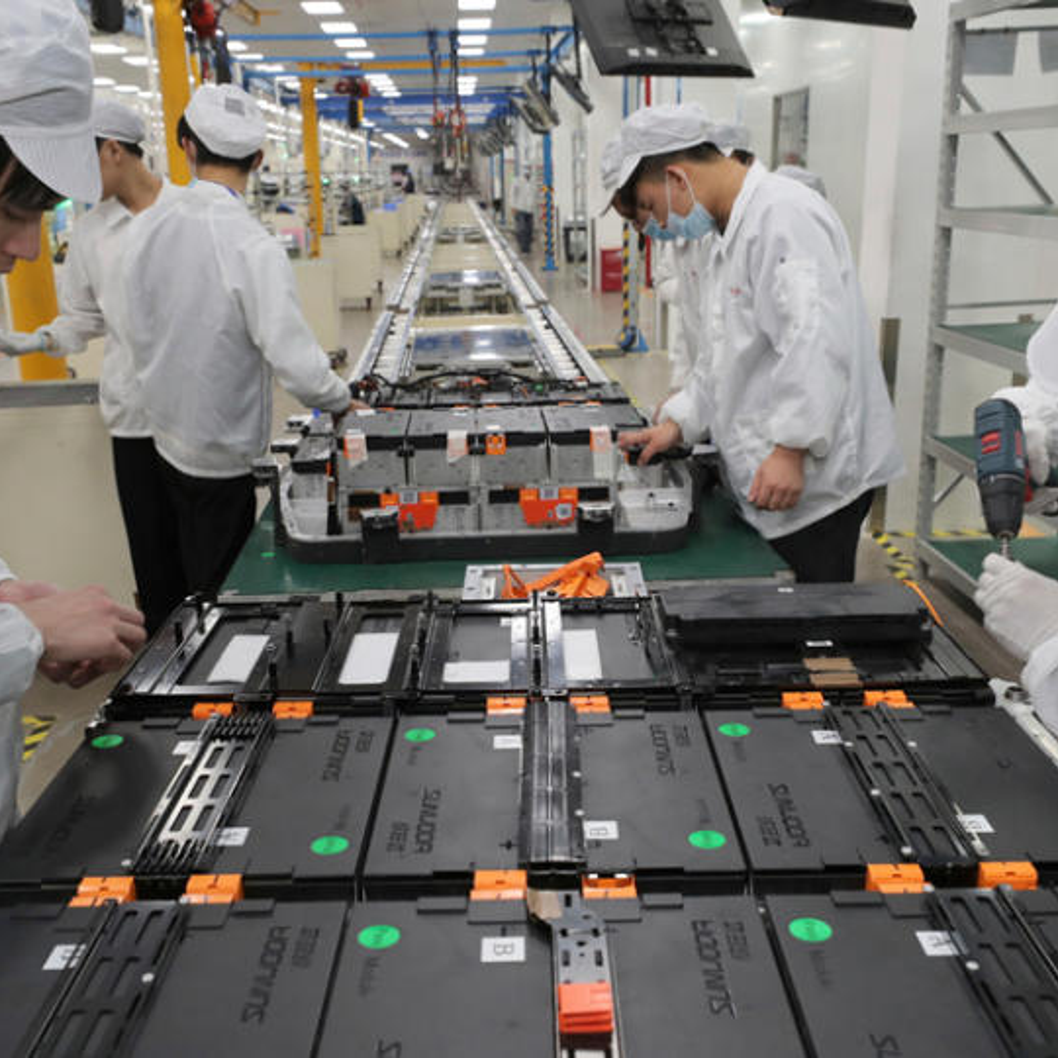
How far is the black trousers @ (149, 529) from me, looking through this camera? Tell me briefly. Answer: It's about 3.02 meters away.
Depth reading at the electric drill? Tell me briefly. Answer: Somewhere near 1.58 meters.
